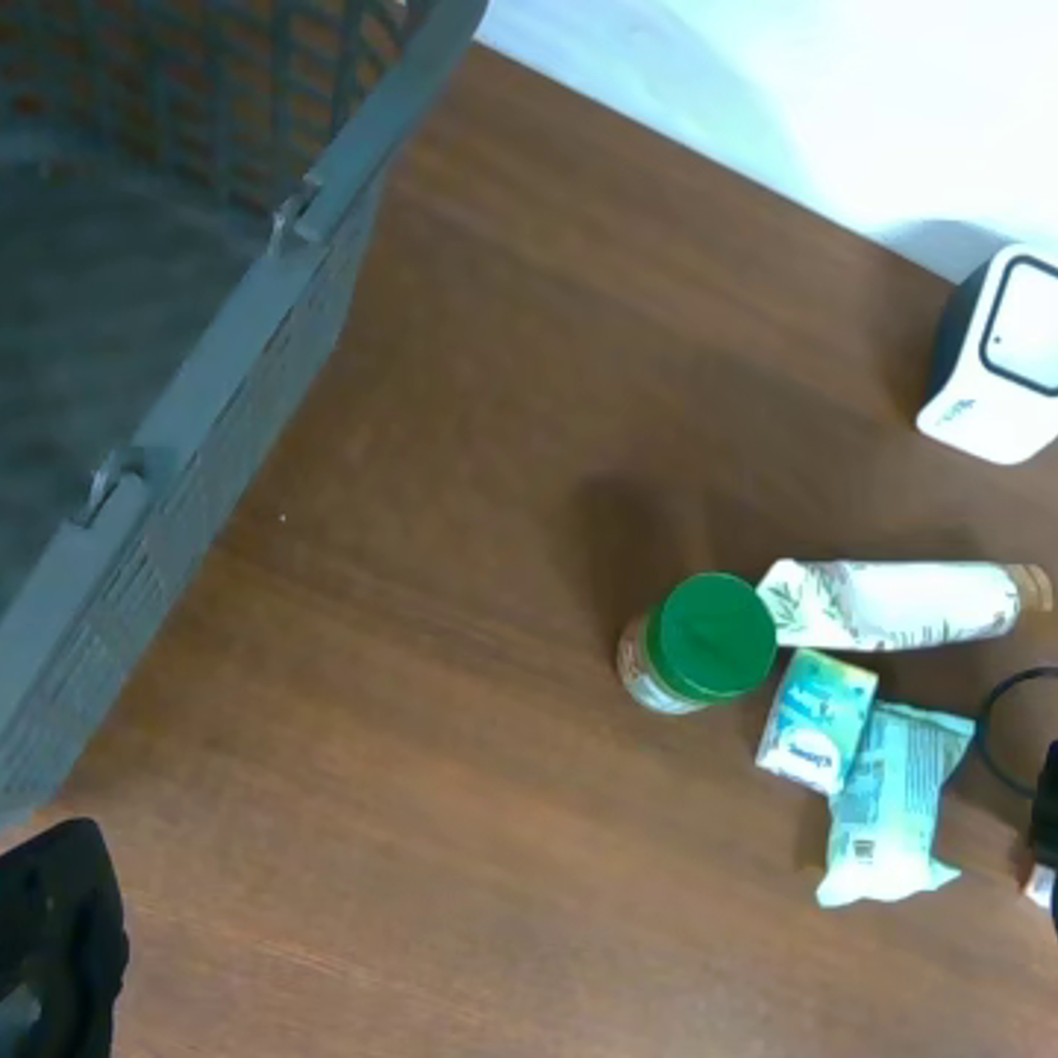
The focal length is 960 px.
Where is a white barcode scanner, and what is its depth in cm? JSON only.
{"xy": [1024, 307], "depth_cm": 64.4}
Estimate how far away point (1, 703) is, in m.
0.232
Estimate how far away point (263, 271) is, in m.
0.294
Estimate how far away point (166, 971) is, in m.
0.463
